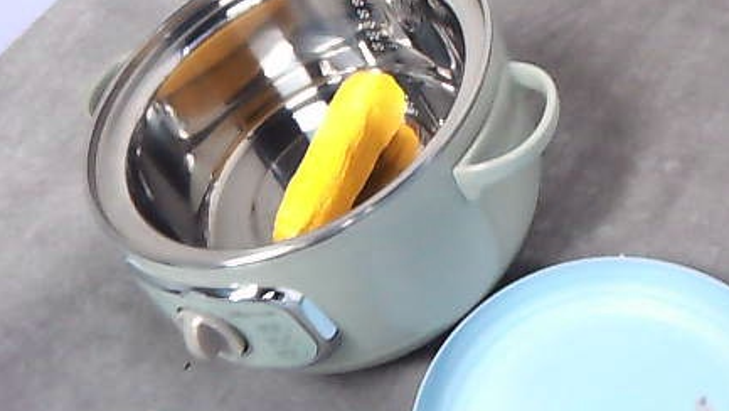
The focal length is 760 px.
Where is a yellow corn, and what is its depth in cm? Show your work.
Position in the image: (367, 106)
Edges: (310, 146), (368, 177)
Span in pixels = sqrt((368 - 310)**2 + (177 - 146)**2) = 66 px
Physical span ~ 3.8 cm
Distance = focal length * physical span / span in pixels = 760 * 3.8 / 66 = 43.8 cm
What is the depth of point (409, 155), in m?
0.482
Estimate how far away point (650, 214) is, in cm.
45.1
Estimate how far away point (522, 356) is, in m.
0.421
